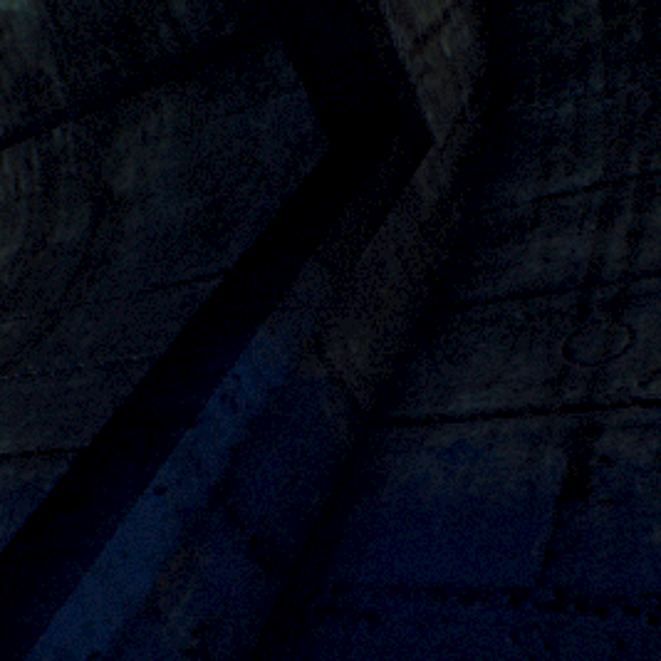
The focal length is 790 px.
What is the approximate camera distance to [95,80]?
294 centimetres

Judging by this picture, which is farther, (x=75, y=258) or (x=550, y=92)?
(x=75, y=258)

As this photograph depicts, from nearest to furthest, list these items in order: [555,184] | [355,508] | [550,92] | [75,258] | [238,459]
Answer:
[238,459] → [355,508] → [555,184] → [550,92] → [75,258]

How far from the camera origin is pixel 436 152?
1743 mm

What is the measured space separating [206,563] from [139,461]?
16 centimetres

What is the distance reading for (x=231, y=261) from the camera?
225 centimetres

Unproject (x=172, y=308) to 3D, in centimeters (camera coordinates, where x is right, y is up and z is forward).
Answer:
(-43, 5, 221)

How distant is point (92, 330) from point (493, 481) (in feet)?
5.16

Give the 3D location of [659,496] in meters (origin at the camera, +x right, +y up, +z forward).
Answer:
(0.41, -0.21, 0.95)

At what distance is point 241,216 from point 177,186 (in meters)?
0.39

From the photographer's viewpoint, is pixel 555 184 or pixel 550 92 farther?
pixel 550 92

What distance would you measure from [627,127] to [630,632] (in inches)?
48.3

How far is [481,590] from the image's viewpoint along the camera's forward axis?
37.8 inches

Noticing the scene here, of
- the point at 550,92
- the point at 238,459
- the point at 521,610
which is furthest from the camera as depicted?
the point at 550,92

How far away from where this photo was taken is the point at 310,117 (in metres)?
2.39

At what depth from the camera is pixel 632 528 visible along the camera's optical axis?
93 cm

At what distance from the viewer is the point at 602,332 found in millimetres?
1270

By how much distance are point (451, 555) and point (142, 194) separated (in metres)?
2.06

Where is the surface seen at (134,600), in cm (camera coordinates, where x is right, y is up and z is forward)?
(-22, -30, 87)

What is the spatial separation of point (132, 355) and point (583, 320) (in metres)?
1.21

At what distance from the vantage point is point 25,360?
2.43m

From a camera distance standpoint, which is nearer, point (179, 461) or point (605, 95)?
point (179, 461)

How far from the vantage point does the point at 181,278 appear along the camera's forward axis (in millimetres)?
2333
